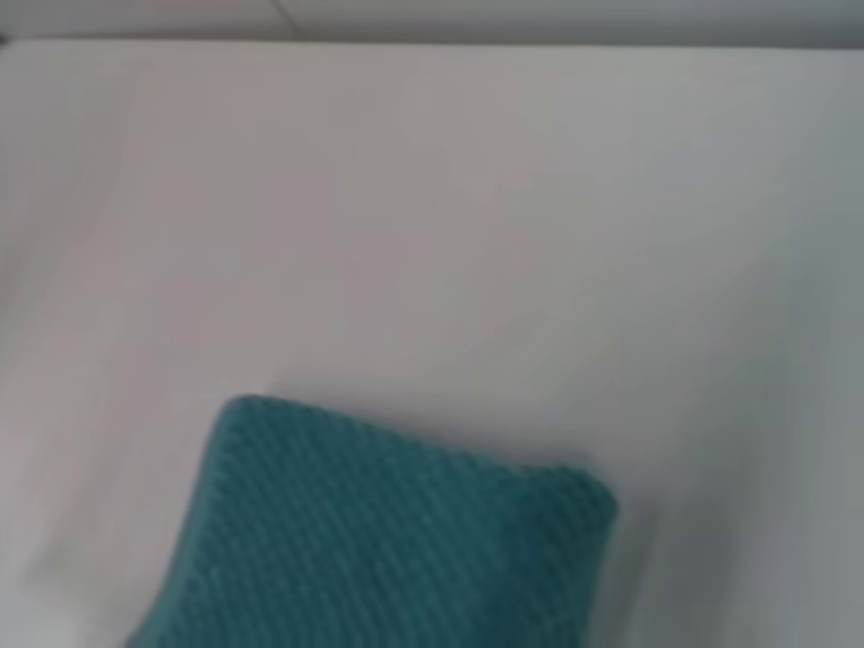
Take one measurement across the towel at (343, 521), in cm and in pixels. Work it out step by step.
Actual span ~ 19.5 cm
Endpoints: (184, 521), (613, 521)
Span in pixels = 613 - 184 = 429 px
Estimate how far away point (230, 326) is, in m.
0.426
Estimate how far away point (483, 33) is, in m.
0.481
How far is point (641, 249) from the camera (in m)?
0.358
